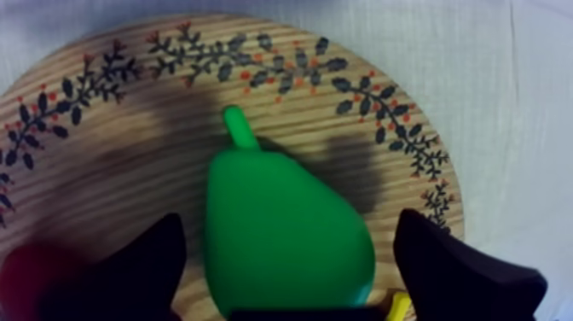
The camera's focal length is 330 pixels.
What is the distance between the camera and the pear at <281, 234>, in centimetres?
10.4 centimetres
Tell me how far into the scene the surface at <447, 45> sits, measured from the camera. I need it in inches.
6.5 inches
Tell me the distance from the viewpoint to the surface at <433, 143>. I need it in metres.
0.166 metres
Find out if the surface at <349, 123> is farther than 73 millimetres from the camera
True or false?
true
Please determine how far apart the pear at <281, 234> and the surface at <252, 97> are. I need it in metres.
0.063 metres
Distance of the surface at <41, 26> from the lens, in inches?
4.4 inches
